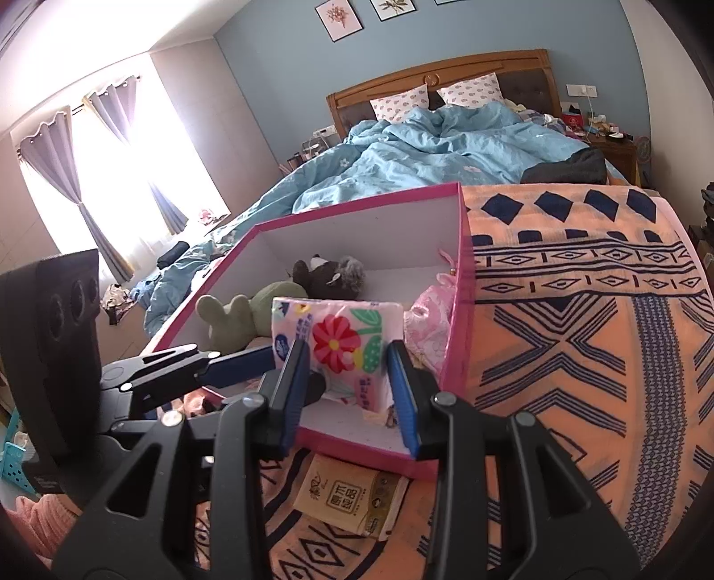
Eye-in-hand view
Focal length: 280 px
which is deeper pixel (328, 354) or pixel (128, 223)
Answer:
Pixel (128, 223)
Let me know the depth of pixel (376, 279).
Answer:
0.345 metres
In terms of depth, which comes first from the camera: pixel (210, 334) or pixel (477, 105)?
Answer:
Pixel (210, 334)
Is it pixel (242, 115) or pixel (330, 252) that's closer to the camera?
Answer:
Pixel (330, 252)
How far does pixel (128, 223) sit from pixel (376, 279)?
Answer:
2.467 metres
